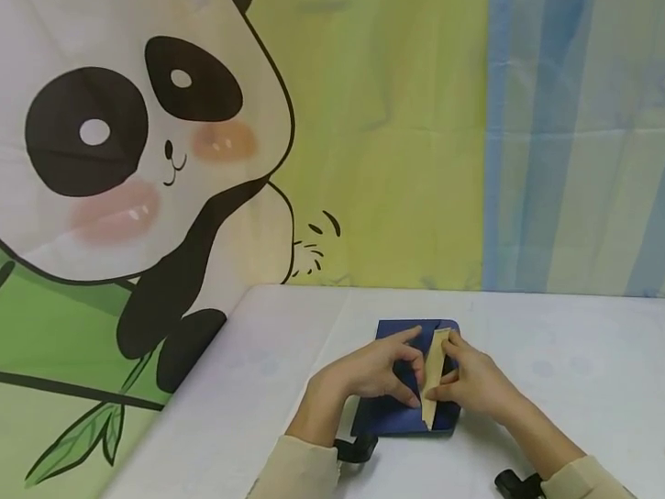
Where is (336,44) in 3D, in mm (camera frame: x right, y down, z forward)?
(7, -294, 578)

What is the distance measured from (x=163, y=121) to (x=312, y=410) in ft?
1.44

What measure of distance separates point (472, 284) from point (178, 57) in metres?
0.59

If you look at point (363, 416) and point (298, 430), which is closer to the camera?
point (298, 430)

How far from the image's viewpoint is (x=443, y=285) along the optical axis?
0.78m

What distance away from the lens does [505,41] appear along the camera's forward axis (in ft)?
1.65

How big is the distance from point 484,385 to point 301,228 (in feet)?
1.46

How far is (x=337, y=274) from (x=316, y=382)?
1.140ft

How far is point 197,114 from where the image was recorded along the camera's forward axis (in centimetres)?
66.8

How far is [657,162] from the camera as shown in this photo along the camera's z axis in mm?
535

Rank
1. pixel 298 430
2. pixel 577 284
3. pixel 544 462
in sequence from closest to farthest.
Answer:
pixel 544 462 → pixel 298 430 → pixel 577 284

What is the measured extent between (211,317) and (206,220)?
0.582 feet

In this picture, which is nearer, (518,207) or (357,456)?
(357,456)

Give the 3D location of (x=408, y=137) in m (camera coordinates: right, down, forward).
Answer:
(0.111, -0.181, 0.623)

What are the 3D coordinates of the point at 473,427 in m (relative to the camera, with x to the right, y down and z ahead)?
(0.185, 0.263, 0.538)

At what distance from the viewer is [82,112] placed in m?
0.50

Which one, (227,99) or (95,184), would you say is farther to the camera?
(227,99)

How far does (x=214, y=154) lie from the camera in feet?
2.33

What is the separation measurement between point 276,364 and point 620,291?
60.1 centimetres

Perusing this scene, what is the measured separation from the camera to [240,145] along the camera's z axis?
0.70 metres

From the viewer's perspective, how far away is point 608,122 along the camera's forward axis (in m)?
0.52

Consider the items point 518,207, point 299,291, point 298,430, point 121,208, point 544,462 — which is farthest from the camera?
point 299,291

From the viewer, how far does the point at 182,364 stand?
0.70m
